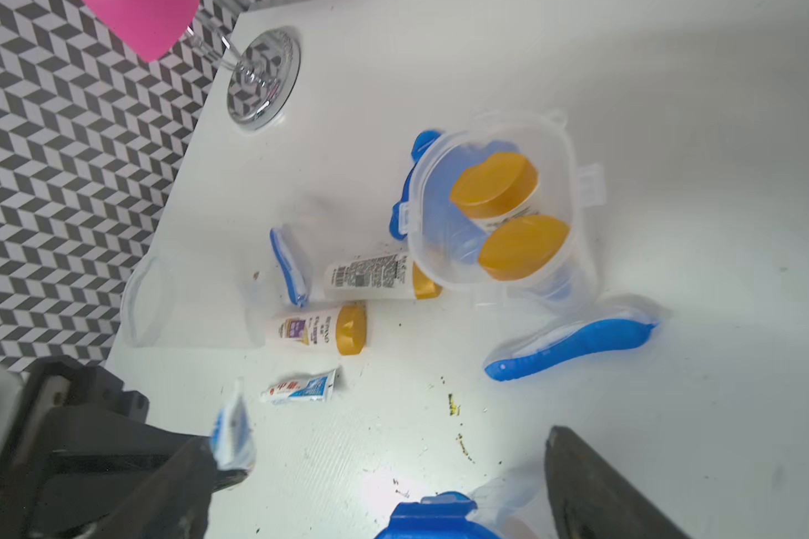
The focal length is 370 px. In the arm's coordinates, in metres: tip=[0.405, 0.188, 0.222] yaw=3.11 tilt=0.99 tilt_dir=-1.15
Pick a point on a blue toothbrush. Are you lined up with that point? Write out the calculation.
Blue toothbrush: pixel (568, 344)
Going straight down, the gripper lands at: (527, 426)
Gap right in the picture ≈ 0.036 m
Gap up in the picture ≈ 0.047 m
Picture right, in the arm's axes = (cos(yaw), sin(yaw)) = (cos(3.11), sin(3.11)) = (-1.000, 0.032)
Picture up, in the arm's axes = (-sin(yaw), cos(yaw)) = (-0.032, -1.000)
Move = gap right · picture right + gap up · picture up = 0.036 · (-1.000, 0.032) + 0.047 · (-0.032, -1.000) = (-0.038, -0.046) m
Target = tip + move = (0.405, 0.188) + (-0.038, -0.046) = (0.367, 0.142) m
Distance to move = √((-0.038)² + (-0.046)²) = 0.060 m
Lined up (within 0.02 m)? 0.060 ≥ 0.02, so no
